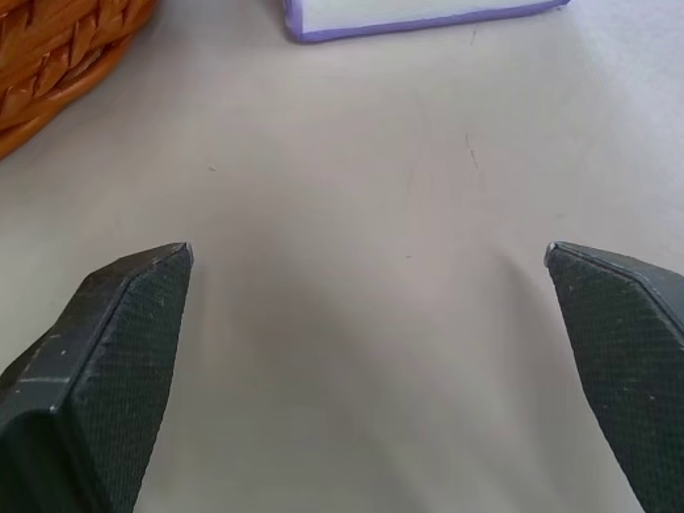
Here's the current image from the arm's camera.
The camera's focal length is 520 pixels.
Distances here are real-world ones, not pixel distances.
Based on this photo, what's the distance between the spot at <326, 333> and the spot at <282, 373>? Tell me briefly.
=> Straight line: 12 mm.
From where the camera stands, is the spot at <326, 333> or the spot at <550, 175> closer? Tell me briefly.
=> Should be the spot at <326, 333>.
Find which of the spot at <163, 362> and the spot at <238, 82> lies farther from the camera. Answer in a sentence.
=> The spot at <238, 82> sits farther back.
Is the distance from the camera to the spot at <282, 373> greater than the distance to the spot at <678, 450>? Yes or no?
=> yes
